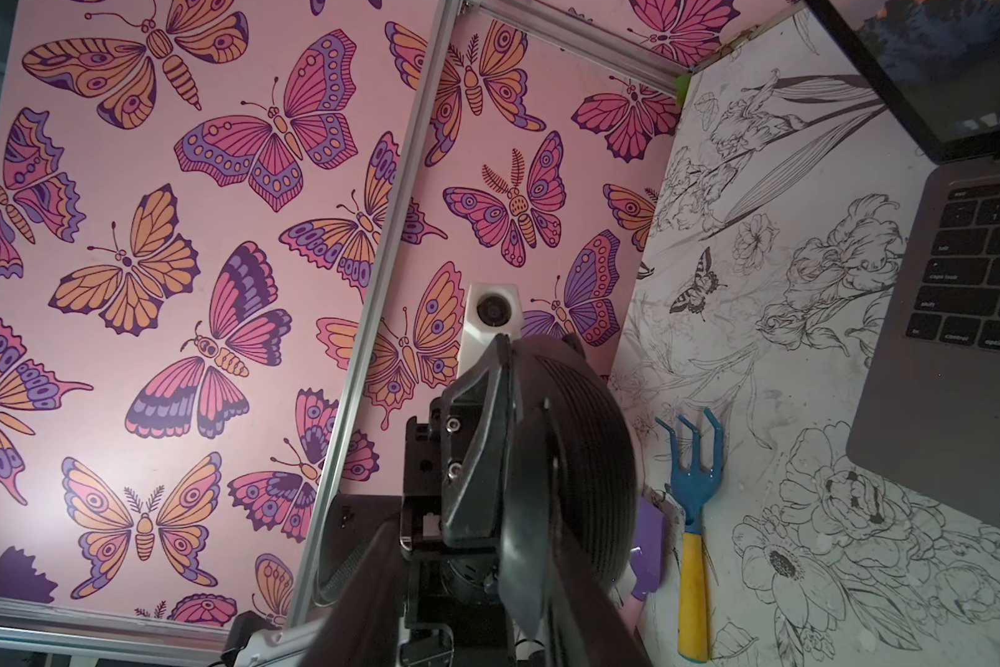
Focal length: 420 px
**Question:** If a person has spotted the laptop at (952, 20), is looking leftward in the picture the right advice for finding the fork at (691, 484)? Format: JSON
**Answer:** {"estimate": "yes"}

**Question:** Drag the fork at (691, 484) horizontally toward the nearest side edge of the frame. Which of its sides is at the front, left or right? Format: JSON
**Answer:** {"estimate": "right"}

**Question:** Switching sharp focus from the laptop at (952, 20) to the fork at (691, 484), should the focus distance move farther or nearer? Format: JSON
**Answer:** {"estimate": "farther"}

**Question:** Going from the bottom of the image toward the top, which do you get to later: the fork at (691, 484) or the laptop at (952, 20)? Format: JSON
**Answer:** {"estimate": "the laptop"}

